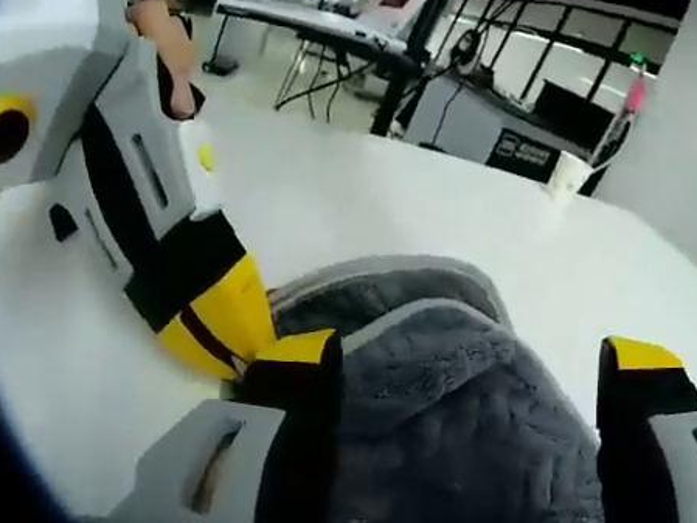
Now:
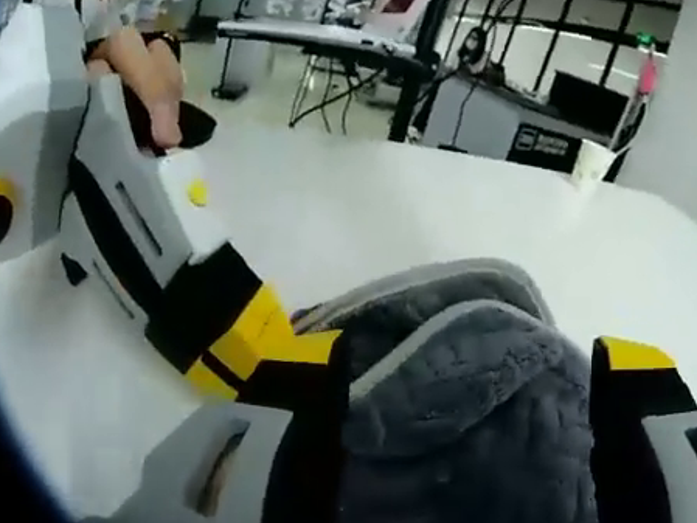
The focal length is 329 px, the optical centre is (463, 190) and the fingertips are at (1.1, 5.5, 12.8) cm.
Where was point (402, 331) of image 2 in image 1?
[364, 317]
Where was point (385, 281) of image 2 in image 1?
[348, 265]
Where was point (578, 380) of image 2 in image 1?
[530, 381]
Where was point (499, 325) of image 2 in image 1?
[455, 323]
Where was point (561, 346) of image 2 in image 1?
[513, 346]
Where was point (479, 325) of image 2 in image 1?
[437, 320]
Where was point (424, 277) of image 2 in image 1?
[386, 266]
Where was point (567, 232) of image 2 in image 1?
[540, 242]
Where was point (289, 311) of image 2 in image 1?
[266, 283]
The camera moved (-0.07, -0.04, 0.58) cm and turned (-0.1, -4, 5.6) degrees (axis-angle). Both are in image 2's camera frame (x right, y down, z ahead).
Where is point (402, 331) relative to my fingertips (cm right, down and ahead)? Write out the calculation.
Same point in image 1: (364, 317)
Lens distortion: too large to triangulate
Depth ~ 14.0 cm
Right of the camera ~ -2.8 cm
Down from the camera ~ 6.5 cm
From the fingertips = (right, down, depth) - fingertips = (-2.8, 6.5, 14.0) - (1.1, 5.5, 12.8) = (-3.9, 1.0, 1.2) cm
Between the fingers? maybe
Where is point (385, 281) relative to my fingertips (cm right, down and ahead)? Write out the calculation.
Same point in image 1: (348, 265)
Lens distortion: small
Corrected for the turn = (348, 265) rotated by (0.1, 4, -5.6) degrees = (381, 272)
Shift in y = 272 - 281 = -9 px, too small to triangulate
Depth ~ 13.5 cm
Right of the camera ~ -3.3 cm
Down from the camera ~ 3.9 cm
From the fingertips = (right, down, depth) - fingertips = (-3.3, 3.9, 13.5) - (1.1, 5.5, 12.8) = (-4.4, -1.6, 0.7) cm
Between the fingers? maybe
